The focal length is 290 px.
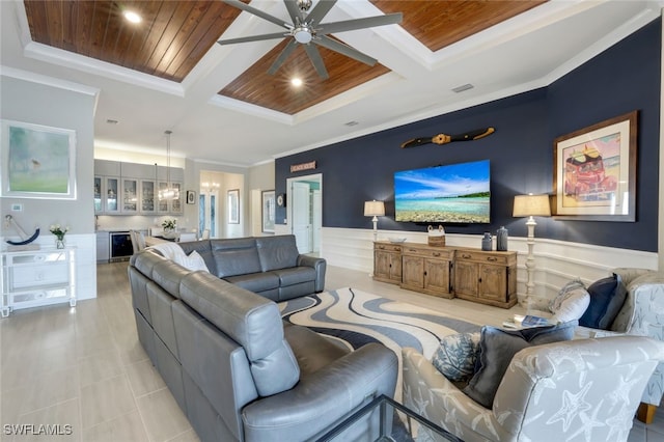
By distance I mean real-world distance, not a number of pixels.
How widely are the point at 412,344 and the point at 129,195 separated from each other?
26.4 feet

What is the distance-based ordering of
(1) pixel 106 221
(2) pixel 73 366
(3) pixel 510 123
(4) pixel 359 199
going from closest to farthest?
(2) pixel 73 366, (3) pixel 510 123, (4) pixel 359 199, (1) pixel 106 221

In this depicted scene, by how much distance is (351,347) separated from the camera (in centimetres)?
266

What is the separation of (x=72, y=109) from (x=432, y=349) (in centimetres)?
541

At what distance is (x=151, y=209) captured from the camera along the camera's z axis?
26.0ft

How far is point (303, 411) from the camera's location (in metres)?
1.05

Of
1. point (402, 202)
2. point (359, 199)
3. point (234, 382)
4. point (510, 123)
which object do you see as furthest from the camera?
point (359, 199)

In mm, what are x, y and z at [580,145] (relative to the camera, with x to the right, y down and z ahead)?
(2685, -813, 3082)

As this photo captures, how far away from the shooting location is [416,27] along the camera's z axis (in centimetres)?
285

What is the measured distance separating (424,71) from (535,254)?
277cm

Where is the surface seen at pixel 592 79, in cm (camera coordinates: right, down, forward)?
(270, -147, 295)

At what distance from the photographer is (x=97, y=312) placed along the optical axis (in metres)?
3.57

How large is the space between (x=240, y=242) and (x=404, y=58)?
320 centimetres

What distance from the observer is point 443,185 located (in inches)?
182

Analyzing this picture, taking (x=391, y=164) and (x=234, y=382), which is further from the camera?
(x=391, y=164)

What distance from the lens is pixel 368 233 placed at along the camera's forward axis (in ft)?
19.5

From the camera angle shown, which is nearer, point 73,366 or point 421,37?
point 73,366

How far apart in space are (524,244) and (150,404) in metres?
4.39

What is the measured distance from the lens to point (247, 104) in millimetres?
4824

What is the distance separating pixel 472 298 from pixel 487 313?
462mm

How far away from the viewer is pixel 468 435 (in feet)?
3.61

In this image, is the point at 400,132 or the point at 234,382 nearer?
the point at 234,382

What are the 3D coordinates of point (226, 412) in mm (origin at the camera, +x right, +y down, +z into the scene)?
(-423, 769, 1146)
